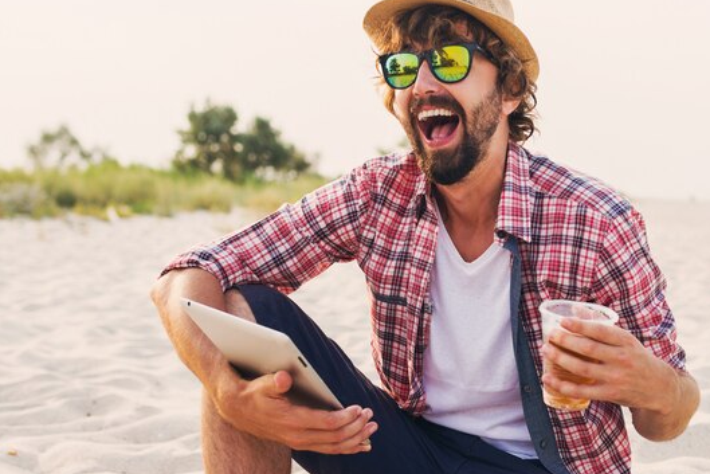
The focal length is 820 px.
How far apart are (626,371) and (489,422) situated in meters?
0.59

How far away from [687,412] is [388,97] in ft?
4.89

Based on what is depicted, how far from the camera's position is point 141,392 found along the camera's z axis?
12.7 feet

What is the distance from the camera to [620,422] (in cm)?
219

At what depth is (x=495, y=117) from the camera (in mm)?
2528

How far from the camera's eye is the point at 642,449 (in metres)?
3.28

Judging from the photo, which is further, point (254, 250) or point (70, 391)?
point (70, 391)

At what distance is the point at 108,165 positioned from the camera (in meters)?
15.0

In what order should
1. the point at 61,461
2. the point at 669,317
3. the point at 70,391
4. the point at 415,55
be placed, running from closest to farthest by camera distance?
the point at 669,317, the point at 415,55, the point at 61,461, the point at 70,391

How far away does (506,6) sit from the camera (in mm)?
2553

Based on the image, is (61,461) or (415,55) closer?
(415,55)

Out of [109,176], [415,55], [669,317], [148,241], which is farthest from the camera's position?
[109,176]

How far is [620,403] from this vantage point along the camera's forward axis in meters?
1.90

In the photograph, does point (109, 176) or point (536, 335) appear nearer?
point (536, 335)

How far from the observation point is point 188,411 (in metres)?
3.65

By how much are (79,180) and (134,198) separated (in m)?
0.95

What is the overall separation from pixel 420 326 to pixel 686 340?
10.4 ft

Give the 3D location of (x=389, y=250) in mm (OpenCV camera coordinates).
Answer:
(105, 40, 2463)

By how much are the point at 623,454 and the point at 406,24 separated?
145 cm

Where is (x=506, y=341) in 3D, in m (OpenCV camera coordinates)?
(0.42, 0.29, 2.26)

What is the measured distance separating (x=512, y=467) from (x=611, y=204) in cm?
76

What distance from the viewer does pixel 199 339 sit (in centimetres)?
224

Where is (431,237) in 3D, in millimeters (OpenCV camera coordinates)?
(222, 0, 2372)
